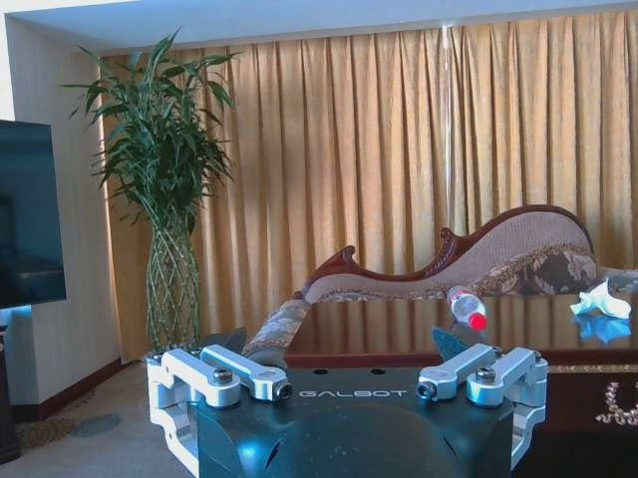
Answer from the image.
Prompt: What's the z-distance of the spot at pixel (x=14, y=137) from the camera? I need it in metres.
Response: In this image, the depth of the spot at pixel (x=14, y=137) is roughly 1.98 meters.

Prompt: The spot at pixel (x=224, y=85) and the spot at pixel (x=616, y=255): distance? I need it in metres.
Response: distance from the spot at pixel (x=224, y=85) to the spot at pixel (x=616, y=255) is roughly 3.01 meters

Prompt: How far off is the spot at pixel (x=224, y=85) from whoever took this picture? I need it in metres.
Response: The photo places the spot at pixel (x=224, y=85) at a depth of 2.83 meters.

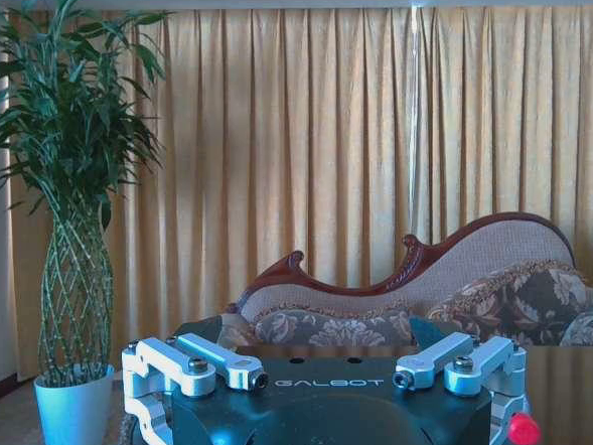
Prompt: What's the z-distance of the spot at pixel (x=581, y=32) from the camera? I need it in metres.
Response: In this image, the depth of the spot at pixel (x=581, y=32) is roughly 2.49 meters.

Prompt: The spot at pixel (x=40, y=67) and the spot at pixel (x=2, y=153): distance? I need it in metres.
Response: distance from the spot at pixel (x=40, y=67) to the spot at pixel (x=2, y=153) is roughly 1.05 meters

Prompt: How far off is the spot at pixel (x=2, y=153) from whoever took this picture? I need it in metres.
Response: The photo places the spot at pixel (x=2, y=153) at a depth of 2.40 meters.

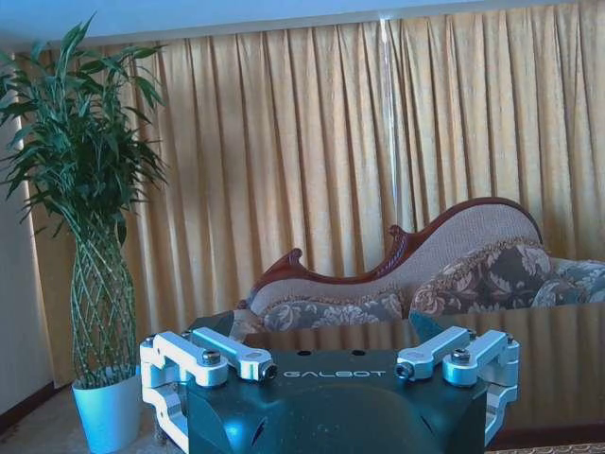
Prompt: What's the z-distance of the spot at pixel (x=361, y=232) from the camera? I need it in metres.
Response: In this image, the depth of the spot at pixel (x=361, y=232) is roughly 2.60 meters.

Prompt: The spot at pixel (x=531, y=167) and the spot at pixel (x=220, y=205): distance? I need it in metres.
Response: distance from the spot at pixel (x=531, y=167) to the spot at pixel (x=220, y=205) is roughly 2.20 meters

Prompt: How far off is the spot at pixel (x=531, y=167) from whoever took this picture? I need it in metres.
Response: The photo places the spot at pixel (x=531, y=167) at a depth of 2.60 meters.

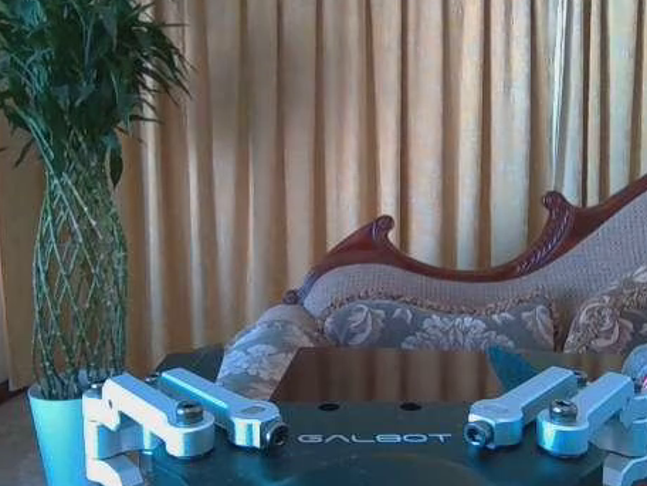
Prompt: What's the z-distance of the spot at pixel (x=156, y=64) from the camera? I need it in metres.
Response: In this image, the depth of the spot at pixel (x=156, y=64) is roughly 2.07 meters.

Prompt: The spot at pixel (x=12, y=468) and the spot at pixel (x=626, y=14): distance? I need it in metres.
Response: distance from the spot at pixel (x=12, y=468) to the spot at pixel (x=626, y=14) is roughly 2.95 meters

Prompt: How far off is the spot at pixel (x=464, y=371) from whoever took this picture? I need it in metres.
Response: The photo places the spot at pixel (x=464, y=371) at a depth of 0.65 meters.

